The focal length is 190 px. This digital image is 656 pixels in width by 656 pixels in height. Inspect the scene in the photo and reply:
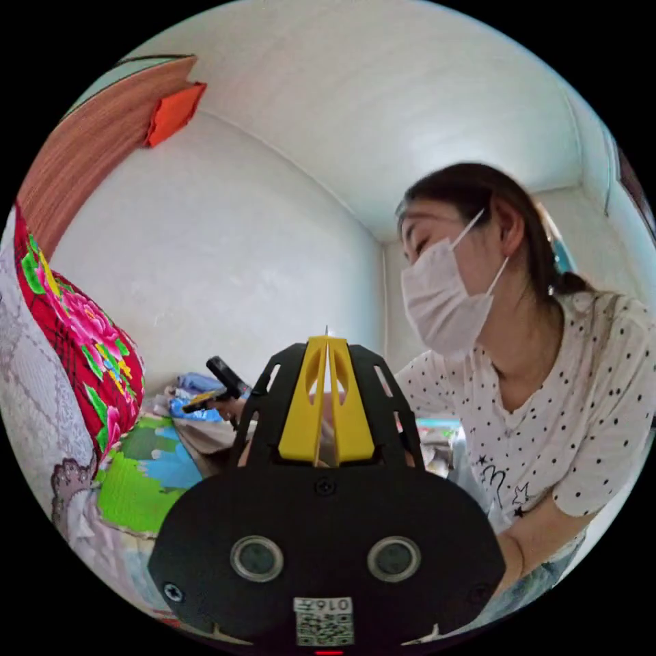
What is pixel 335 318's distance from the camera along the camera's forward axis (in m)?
1.98

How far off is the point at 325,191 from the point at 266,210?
103.2cm

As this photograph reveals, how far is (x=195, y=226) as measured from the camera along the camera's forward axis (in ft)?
3.21

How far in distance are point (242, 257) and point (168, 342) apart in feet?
2.55

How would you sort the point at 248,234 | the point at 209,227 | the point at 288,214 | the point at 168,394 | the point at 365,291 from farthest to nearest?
the point at 365,291 → the point at 288,214 → the point at 248,234 → the point at 209,227 → the point at 168,394

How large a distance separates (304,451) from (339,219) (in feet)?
8.47

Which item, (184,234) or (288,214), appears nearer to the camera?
(184,234)

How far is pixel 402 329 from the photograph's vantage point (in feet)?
8.40

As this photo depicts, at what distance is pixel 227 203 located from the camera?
113.2 cm

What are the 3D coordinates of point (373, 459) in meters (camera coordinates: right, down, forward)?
(0.015, 0.045, 0.060)

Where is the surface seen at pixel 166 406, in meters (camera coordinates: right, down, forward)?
(-0.675, 0.294, 0.574)

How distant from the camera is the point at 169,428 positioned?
448mm

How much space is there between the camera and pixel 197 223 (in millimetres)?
984

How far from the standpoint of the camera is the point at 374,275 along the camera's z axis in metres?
2.65

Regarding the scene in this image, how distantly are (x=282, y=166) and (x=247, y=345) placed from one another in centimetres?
184.3

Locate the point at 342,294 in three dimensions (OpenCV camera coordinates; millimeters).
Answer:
(112, -439, 2086)

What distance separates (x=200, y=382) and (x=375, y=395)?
96.4 cm

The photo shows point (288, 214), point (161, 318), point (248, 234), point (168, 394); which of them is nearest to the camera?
point (168, 394)

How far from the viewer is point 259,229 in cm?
136.0

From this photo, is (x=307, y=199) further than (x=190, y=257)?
Yes

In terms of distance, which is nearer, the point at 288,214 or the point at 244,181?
the point at 244,181

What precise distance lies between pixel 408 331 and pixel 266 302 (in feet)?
6.18

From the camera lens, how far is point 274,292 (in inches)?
57.71
